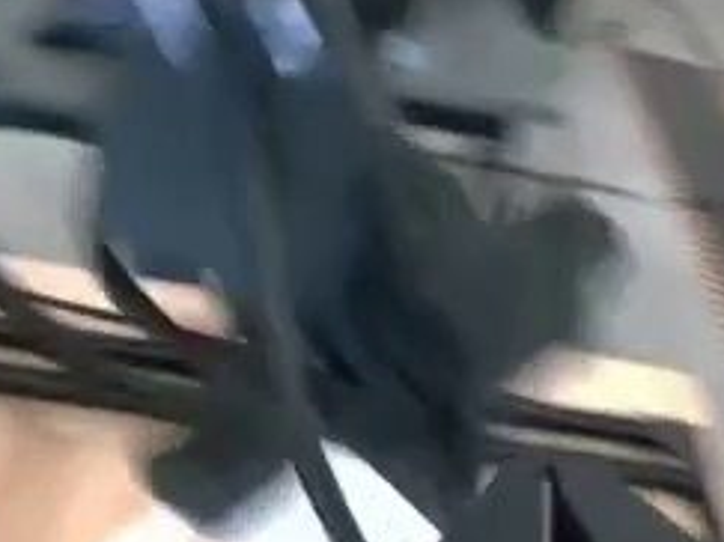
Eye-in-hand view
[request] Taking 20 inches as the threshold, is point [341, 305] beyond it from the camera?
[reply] No.
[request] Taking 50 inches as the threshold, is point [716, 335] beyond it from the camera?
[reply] Yes.
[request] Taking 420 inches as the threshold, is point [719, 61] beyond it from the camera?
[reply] No.
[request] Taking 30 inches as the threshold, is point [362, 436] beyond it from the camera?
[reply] No.
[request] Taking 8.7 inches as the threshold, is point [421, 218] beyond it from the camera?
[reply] Yes.
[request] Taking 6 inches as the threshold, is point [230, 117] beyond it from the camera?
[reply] Yes.
